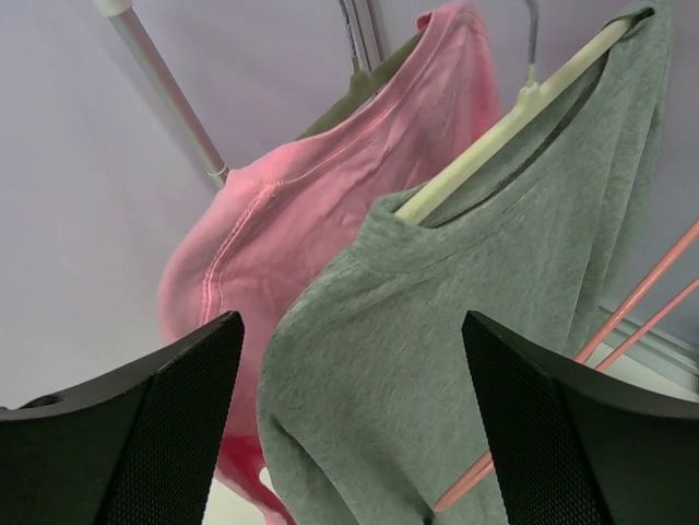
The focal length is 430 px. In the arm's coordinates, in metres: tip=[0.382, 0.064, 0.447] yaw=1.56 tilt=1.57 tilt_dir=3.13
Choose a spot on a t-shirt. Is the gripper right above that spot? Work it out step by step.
T-shirt: at (437, 362)
Where the gripper would land: (394, 400)
Offset right in the picture ~ 0.021 m
Offset up in the picture ~ 0.024 m
Picture right, in the arm's axes = (cos(yaw), sin(yaw)) = (cos(1.56), sin(1.56)) = (0.011, 1.000)
Picture up, in the arm's axes = (-sin(yaw), cos(yaw)) = (-1.000, 0.011)
Move = offset right * picture right + offset up * picture up = 0.021 * (0.011, 1.000) + 0.024 * (-1.000, 0.011) = (-0.024, 0.021) m
Goal = tip + move = (0.382, 0.064) + (-0.024, 0.021) = (0.358, 0.085) m
Distance to move = sqrt((-0.024)**2 + 0.021**2) = 0.032 m
Lined up (within 0.02 m)? 0.032 >= 0.02, so no
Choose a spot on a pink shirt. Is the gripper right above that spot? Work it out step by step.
Pink shirt: at (295, 219)
Where the gripper would land: (394, 400)
Offset right in the picture ~ -0.033 m
Offset up in the picture ~ 0.076 m
Picture right, in the arm's axes = (cos(yaw), sin(yaw)) = (cos(1.56), sin(1.56)) = (0.011, 1.000)
Picture up, in the arm's axes = (-sin(yaw), cos(yaw)) = (-1.000, 0.011)
Move = offset right * picture right + offset up * picture up = -0.033 * (0.011, 1.000) + 0.076 * (-1.000, 0.011) = (-0.076, -0.032) m
Goal = tip + move = (0.382, 0.064) + (-0.076, -0.032) = (0.306, 0.032) m
Distance to move = sqrt((-0.076)**2 + (-0.032)**2) = 0.082 m
Lined up (within 0.02 m)? 0.082 >= 0.02, so no
